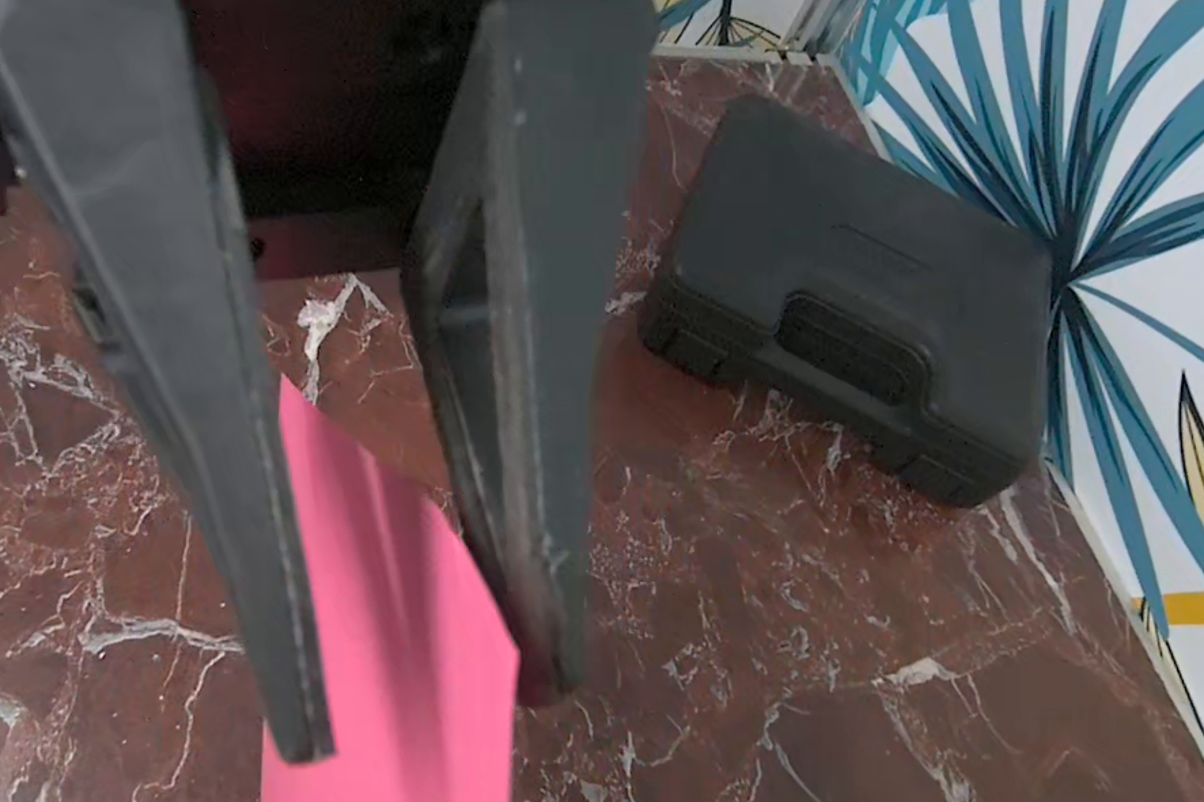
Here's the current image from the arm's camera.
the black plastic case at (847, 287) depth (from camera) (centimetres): 53.7
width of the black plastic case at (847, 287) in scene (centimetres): 23.1
